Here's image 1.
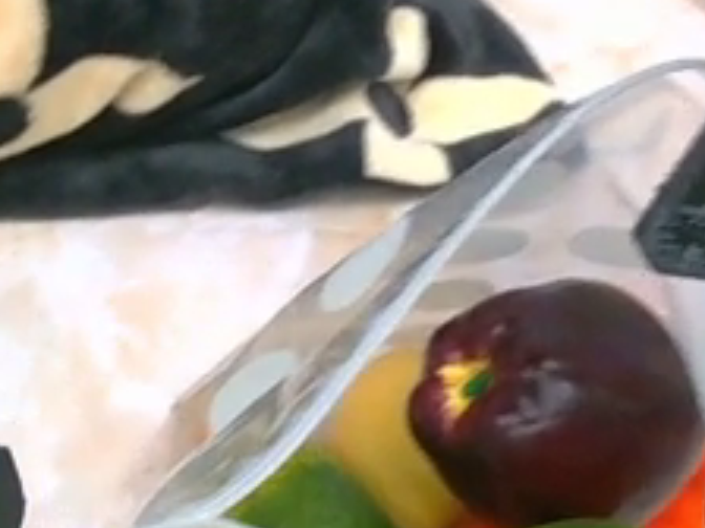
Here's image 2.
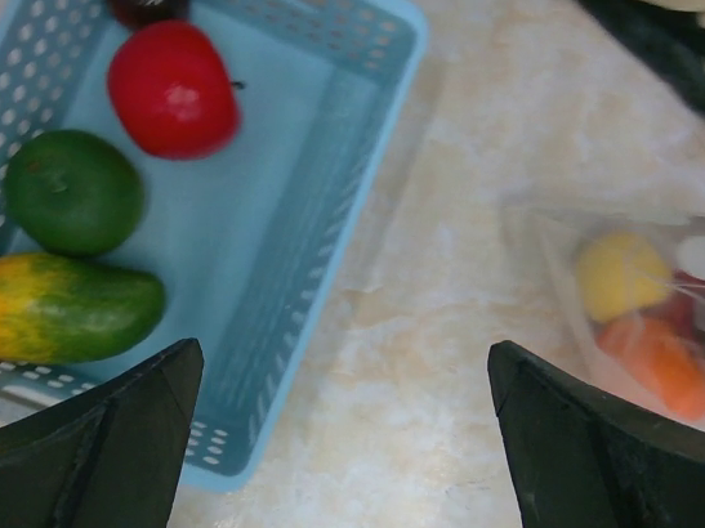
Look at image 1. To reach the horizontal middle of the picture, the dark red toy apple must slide left.
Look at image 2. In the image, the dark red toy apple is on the left.
